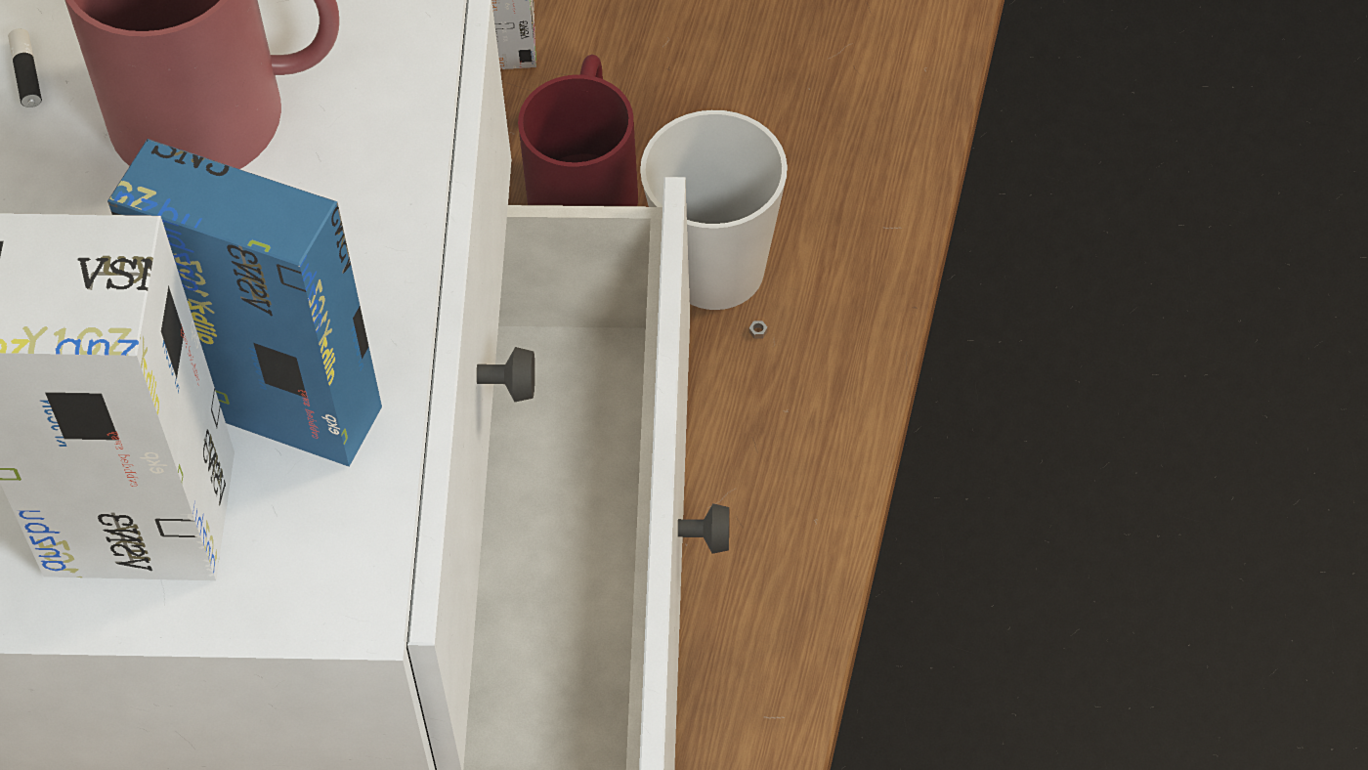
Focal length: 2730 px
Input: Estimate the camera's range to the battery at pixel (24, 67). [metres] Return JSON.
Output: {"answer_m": 1.36}
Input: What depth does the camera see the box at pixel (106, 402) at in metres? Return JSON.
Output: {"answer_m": 1.09}
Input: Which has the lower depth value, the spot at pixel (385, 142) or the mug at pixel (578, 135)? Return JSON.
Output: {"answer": "spot at pixel (385, 142)"}
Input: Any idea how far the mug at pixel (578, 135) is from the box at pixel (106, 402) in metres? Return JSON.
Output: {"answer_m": 0.67}
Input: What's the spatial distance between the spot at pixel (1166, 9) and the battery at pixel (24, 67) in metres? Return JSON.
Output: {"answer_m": 1.72}
